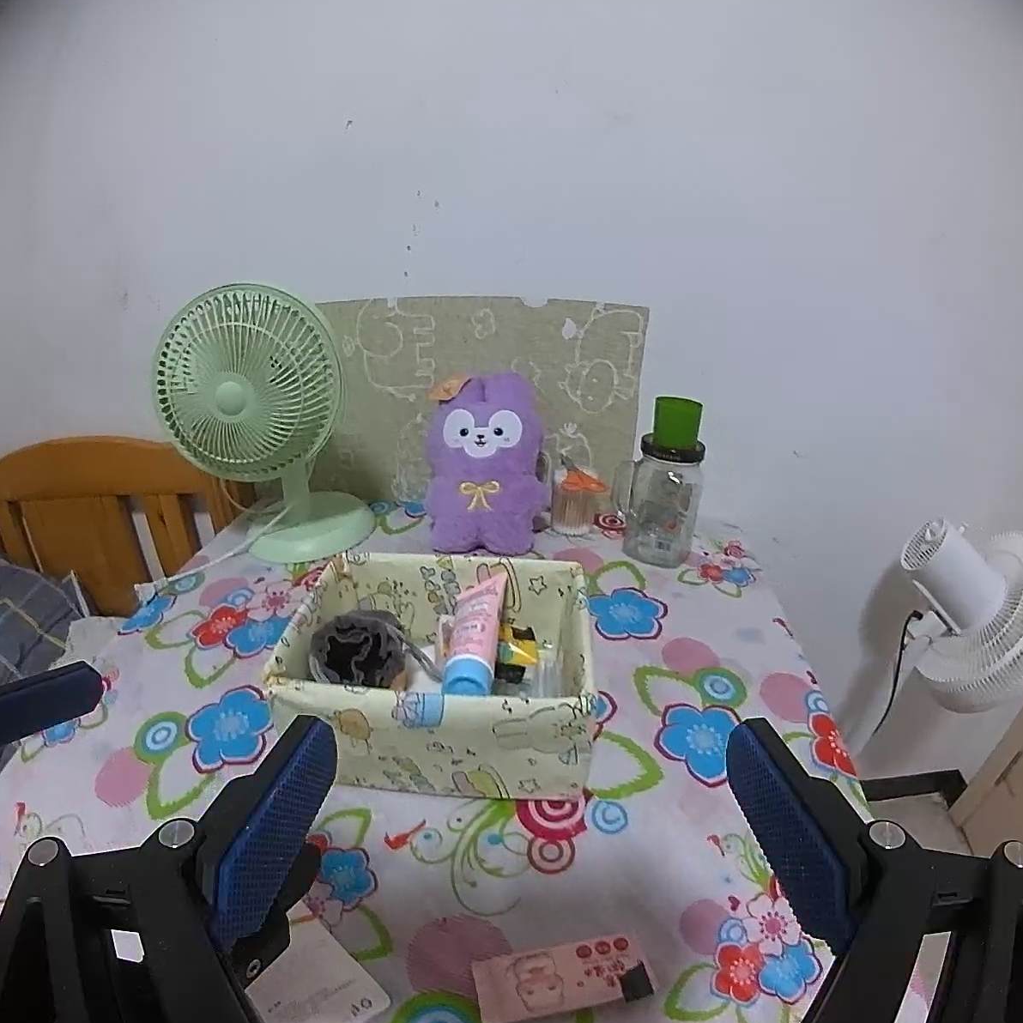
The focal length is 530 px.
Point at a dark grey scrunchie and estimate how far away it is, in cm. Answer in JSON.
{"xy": [359, 647], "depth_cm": 32.6}
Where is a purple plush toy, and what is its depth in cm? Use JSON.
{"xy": [482, 467], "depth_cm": 58.0}
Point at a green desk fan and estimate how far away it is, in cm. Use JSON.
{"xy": [251, 402], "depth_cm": 44.2}
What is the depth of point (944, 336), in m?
0.530
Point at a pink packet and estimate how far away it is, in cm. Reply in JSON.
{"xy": [565, 977], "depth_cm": 21.8}
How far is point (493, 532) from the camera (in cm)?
59.4
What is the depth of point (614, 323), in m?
0.593
